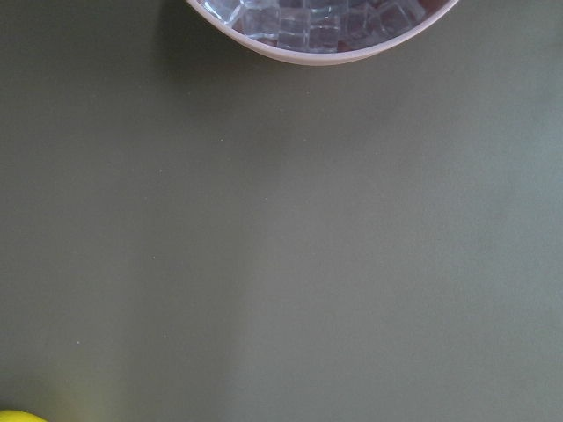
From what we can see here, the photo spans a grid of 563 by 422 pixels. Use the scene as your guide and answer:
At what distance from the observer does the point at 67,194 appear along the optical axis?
0.325m

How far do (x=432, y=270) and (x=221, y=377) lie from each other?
192 mm

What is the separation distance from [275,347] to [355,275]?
8.8cm

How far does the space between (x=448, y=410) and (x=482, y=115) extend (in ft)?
0.781

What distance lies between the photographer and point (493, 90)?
315 mm

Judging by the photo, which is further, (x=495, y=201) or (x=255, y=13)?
(x=495, y=201)

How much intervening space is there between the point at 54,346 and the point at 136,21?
27.0 centimetres

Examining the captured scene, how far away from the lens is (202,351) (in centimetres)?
33.2

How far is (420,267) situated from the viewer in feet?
1.063

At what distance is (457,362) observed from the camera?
32.8 cm

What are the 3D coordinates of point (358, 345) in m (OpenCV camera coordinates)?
(0.061, 0.110, 0.329)

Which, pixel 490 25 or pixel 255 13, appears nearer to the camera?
pixel 255 13

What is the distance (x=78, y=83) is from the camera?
0.320 meters

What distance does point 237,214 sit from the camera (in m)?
0.324

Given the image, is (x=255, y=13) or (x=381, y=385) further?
(x=381, y=385)

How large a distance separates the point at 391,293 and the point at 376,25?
0.648 feet

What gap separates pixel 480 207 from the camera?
0.320m

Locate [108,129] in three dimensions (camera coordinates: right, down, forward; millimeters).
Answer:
(-137, -63, 321)

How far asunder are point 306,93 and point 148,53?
127 mm

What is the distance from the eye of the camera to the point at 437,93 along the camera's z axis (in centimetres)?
31.5

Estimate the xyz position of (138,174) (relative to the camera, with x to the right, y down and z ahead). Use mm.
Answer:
(-114, -28, 323)
